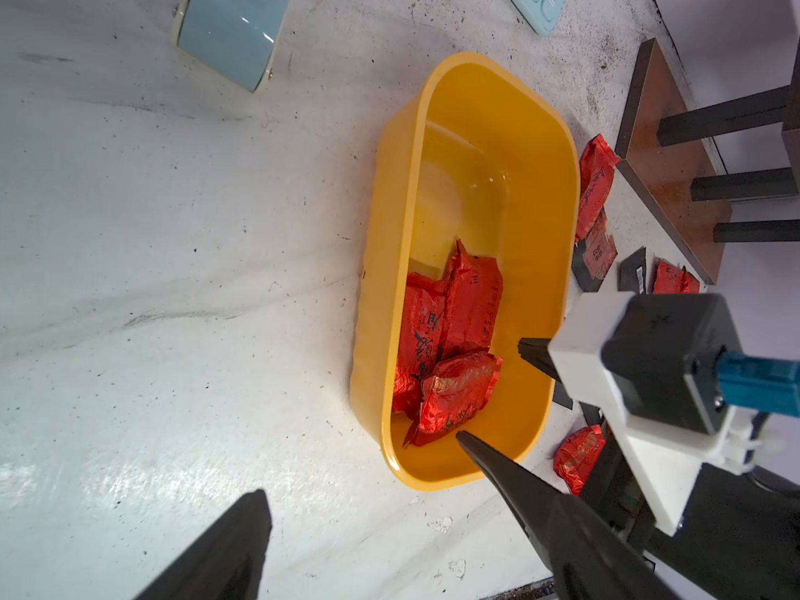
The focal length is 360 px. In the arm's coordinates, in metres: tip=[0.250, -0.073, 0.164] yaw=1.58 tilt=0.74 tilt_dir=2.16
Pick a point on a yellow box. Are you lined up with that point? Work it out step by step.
Yellow box: pixel (476, 155)
Spot straight below the gripper: (261, 384)
Error right in the image ≈ 0.171 m
Error up in the image ≈ 0.153 m
Image right, in the arm's axes = (cos(yaw), sin(yaw)) = (cos(1.58), sin(1.58)) = (-0.009, 1.000)
Image up, in the arm's axes = (-sin(yaw), cos(yaw)) = (-1.000, -0.009)
Move = error right * image right + error up * image up = 0.171 * (-0.009, 1.000) + 0.153 * (-1.000, -0.009) = (-0.155, 0.170) m
New position = tip + move = (0.250, -0.073) + (-0.155, 0.170) = (0.095, 0.097) m
Length of the move = sqrt((-0.155)^2 + 0.170^2) = 0.230 m
Lined up (within 0.02 m)? 0.230 >= 0.02, so no
